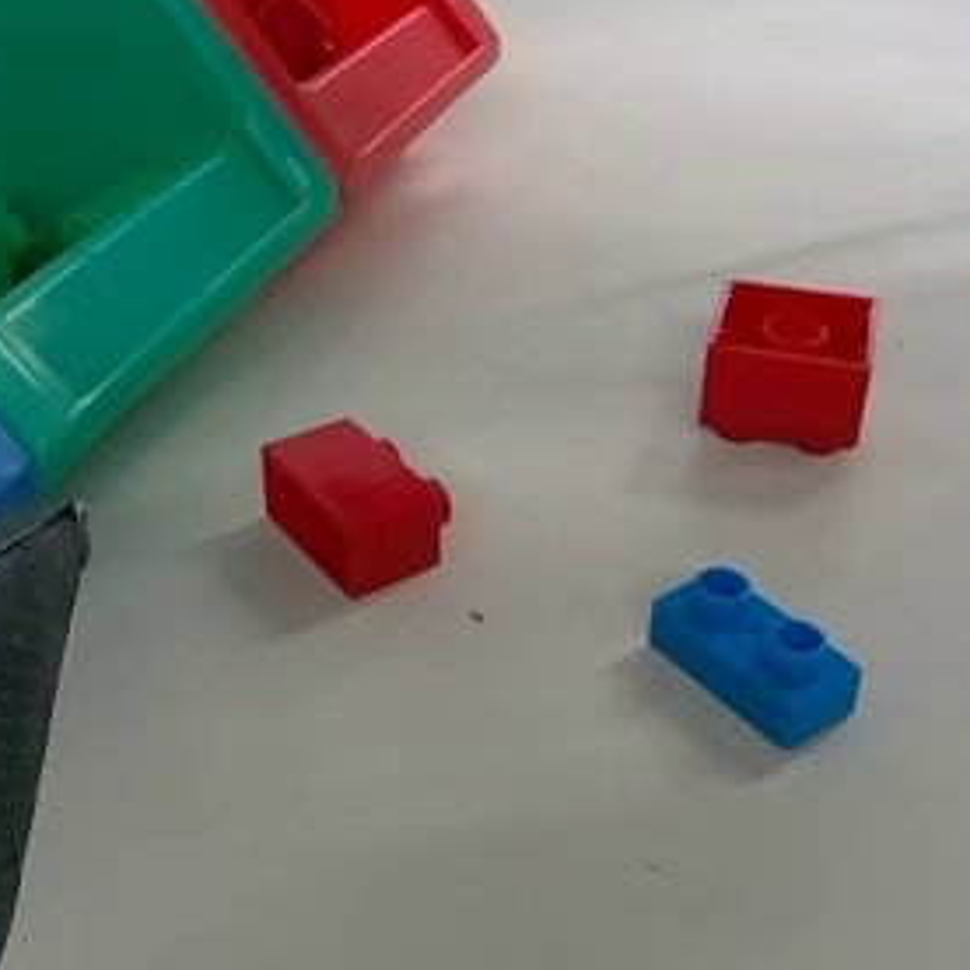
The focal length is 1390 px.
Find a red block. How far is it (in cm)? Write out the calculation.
Pixel: (351, 502)
Edges: (284, 440), (427, 569)
Size in the image = sqrt((427 - 284)^2 + (569 - 440)^2) = 193 px
Real size ≈ 3.4 cm
Distance = focal length * real size / size in the image = 1390 * 3.4 / 193 = 24.5 cm
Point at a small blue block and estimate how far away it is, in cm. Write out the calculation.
Pixel: (772, 667)
Edges: (675, 588), (838, 721)
Size in the image = sqrt((838 - 675)^2 + (721 - 588)^2) = 210 px
Real size ≈ 3.2 cm
Distance = focal length * real size / size in the image = 1390 * 3.2 / 210 = 21.2 cm
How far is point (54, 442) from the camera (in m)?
0.212
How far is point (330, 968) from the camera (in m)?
0.170
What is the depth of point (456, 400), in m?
0.285
